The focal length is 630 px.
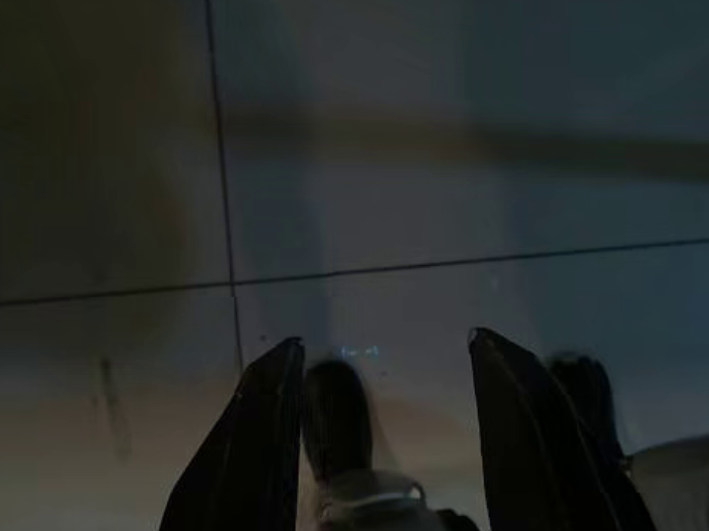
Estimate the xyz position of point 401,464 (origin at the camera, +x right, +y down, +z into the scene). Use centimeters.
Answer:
(5.0, 21.5, 66.9)

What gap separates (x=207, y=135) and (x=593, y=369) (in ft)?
1.621

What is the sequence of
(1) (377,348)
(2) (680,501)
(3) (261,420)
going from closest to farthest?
(3) (261,420) → (2) (680,501) → (1) (377,348)

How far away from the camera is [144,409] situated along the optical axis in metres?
0.649

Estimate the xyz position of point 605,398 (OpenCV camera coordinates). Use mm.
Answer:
(273, 146, 684)

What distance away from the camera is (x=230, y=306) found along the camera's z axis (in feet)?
2.167

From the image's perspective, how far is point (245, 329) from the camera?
66.1 cm

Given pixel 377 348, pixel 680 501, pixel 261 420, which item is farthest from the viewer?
pixel 377 348

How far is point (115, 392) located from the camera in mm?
647

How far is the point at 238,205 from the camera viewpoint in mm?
666

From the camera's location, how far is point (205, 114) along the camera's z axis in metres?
0.673

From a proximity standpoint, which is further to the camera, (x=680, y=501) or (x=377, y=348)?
(x=377, y=348)

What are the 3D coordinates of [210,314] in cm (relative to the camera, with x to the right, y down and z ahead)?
(-15.5, 5.2, 65.8)

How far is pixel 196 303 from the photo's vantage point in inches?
25.90

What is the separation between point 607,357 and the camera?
0.700 meters

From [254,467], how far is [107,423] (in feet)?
2.084

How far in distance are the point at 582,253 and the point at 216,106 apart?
437 millimetres

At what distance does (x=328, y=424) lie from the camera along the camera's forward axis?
64.3 cm

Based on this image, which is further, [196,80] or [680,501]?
[196,80]

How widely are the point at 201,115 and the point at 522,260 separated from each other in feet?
1.270

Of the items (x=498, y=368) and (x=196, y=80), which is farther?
(x=196, y=80)

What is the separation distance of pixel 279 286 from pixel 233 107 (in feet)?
0.663

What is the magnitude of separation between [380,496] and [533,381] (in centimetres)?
24.5
